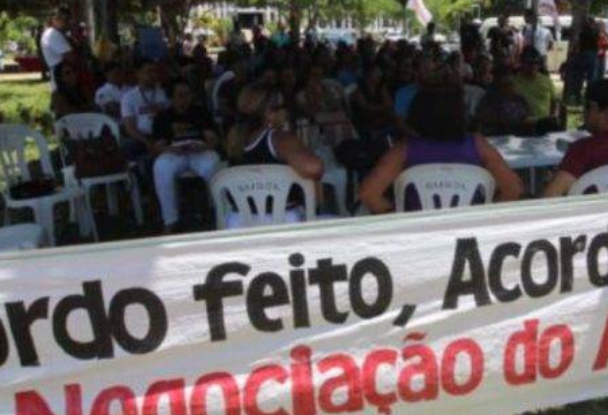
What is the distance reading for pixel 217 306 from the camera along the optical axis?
8.40 ft

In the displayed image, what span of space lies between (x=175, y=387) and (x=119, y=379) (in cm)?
20

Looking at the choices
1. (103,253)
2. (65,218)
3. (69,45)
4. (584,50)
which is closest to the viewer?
(103,253)

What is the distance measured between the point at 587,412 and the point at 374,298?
3.92 ft

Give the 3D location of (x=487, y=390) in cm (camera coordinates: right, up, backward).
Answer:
(77, -76, -279)

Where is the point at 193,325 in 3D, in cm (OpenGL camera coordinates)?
(-39, -42, -257)

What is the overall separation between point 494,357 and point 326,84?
503 cm

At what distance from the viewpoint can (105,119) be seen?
264 inches

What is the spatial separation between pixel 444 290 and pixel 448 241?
20 centimetres

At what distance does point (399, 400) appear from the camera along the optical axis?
2.76m

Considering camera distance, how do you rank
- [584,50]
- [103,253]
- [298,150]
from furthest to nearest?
[584,50] > [298,150] > [103,253]

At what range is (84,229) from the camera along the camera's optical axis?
5.94 metres

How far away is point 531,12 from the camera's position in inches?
410

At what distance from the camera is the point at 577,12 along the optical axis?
12.3m

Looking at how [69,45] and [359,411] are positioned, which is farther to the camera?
[69,45]

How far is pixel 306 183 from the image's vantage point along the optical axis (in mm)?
4033

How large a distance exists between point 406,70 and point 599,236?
5.33m

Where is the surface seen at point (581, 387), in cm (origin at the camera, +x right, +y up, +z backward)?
(121, -79, -287)

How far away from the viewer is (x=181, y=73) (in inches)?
353

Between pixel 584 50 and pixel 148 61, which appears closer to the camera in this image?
pixel 148 61

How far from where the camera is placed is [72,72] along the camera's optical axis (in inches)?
301

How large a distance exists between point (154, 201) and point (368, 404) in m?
4.56

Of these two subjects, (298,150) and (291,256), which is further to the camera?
(298,150)
